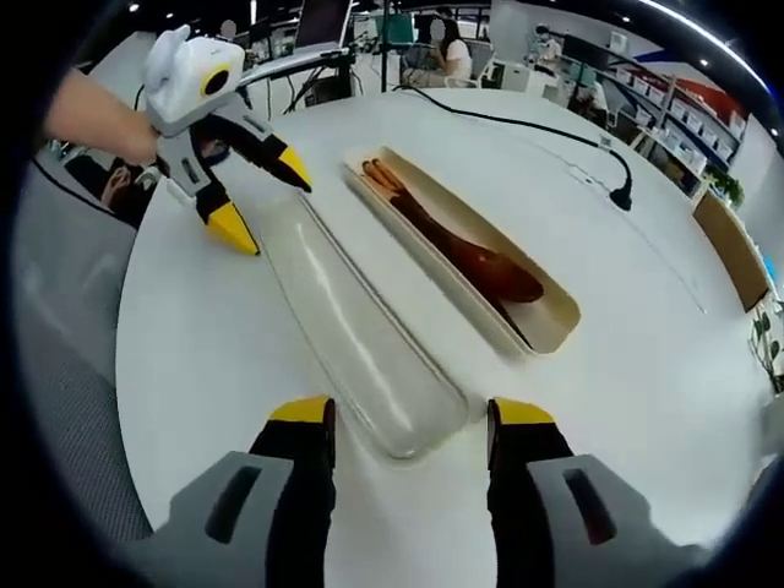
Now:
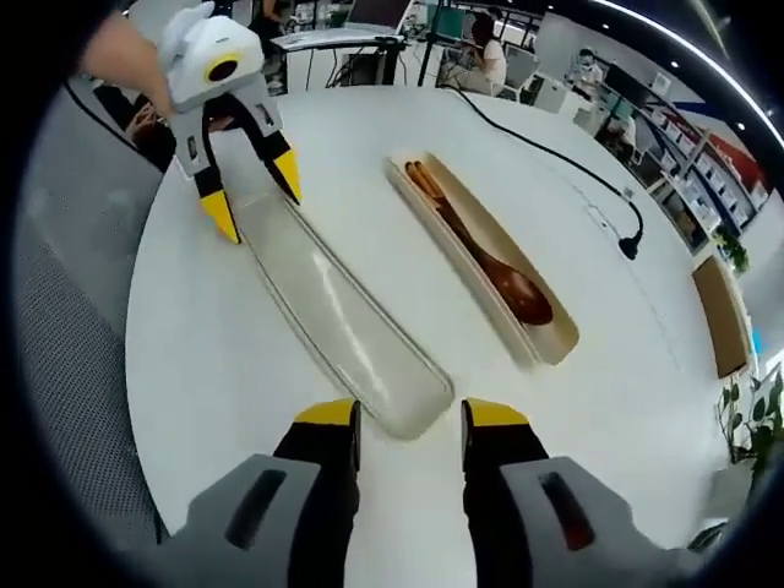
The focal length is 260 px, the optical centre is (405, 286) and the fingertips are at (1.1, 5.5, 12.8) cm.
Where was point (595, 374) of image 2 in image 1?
[604, 351]
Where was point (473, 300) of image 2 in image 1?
[442, 293]
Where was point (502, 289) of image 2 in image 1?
[475, 273]
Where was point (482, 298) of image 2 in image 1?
[450, 289]
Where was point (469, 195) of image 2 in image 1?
[431, 180]
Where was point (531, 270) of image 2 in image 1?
[508, 245]
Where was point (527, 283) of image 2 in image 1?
[503, 262]
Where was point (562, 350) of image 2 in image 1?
[560, 334]
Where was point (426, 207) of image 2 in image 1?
[384, 201]
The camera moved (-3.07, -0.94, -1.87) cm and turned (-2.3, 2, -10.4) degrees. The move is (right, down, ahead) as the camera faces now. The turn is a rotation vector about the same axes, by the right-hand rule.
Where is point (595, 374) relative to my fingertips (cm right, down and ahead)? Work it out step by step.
Match in image 1: (604, 351)
Lens distortion: too large to triangulate
Estimated depth ≈ 17.7 cm
Right of the camera ≈ 17.1 cm
Down from the camera ≈ 7.9 cm
Offset = (right, down, depth) − fingertips = (17.1, 7.9, 17.7) − (1.1, 5.5, 12.8) = (16.0, 2.4, 4.9) cm
Between the fingers? no
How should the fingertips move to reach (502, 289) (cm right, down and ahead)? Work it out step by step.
Match in image 1: (475, 273)
Lens distortion: too large to triangulate
Estimated depth ≈ 18.1 cm
Right of the camera ≈ 7.1 cm
Down from the camera ≈ 0.2 cm
Offset = (right, down, depth) − fingertips = (7.1, 0.2, 18.1) − (1.1, 5.5, 12.8) = (6.0, -5.3, 5.3) cm
Between the fingers? no
